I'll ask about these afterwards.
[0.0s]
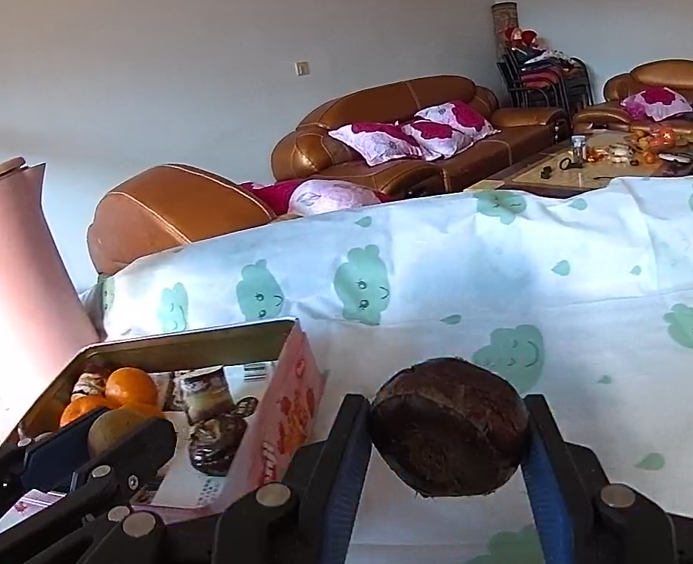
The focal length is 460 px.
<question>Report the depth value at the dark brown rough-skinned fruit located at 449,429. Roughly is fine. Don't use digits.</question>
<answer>nine centimetres</answer>
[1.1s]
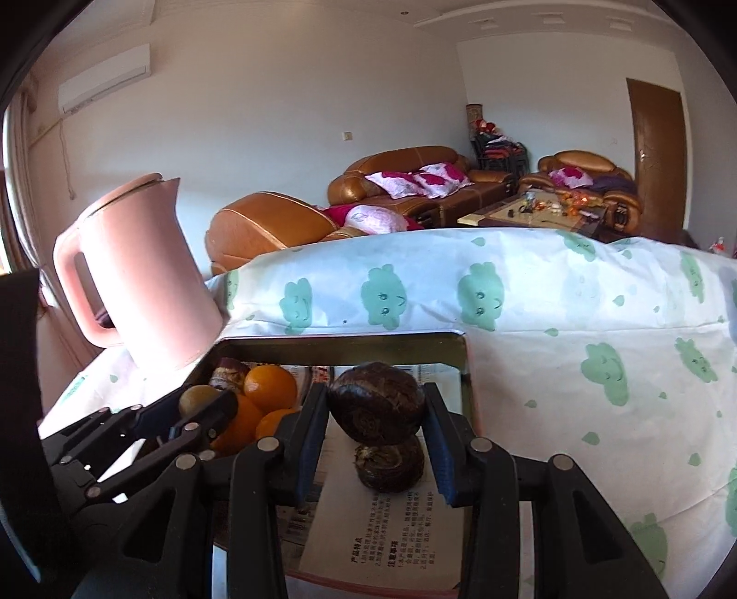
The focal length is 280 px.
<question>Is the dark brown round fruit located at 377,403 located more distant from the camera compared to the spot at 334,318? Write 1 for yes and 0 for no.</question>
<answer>0</answer>
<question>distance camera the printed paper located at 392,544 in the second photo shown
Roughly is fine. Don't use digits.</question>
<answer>eleven centimetres</answer>
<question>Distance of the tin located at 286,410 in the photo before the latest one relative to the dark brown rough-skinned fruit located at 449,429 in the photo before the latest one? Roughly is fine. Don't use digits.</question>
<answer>fifteen centimetres</answer>
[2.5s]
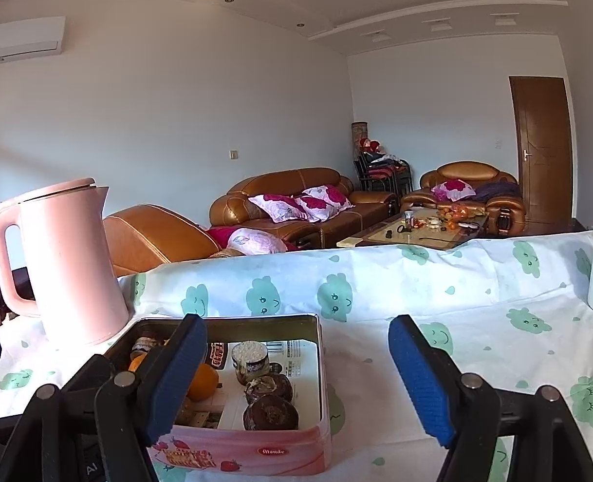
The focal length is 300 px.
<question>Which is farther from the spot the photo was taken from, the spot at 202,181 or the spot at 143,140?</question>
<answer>the spot at 202,181</answer>
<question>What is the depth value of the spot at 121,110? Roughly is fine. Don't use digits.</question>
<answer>one hundred ninety-six centimetres</answer>
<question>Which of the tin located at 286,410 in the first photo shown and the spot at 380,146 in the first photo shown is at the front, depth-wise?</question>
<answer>the tin located at 286,410 in the first photo shown</answer>
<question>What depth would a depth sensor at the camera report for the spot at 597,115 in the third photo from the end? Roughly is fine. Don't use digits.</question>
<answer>two hundred ninety-two centimetres</answer>
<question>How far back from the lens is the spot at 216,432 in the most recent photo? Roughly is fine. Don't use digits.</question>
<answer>fourteen centimetres</answer>
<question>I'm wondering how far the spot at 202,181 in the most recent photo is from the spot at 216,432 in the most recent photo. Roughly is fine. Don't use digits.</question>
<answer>two hundred seventy-two centimetres</answer>
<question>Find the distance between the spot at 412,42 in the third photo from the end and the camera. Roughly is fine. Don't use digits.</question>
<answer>three hundred twenty-nine centimetres</answer>
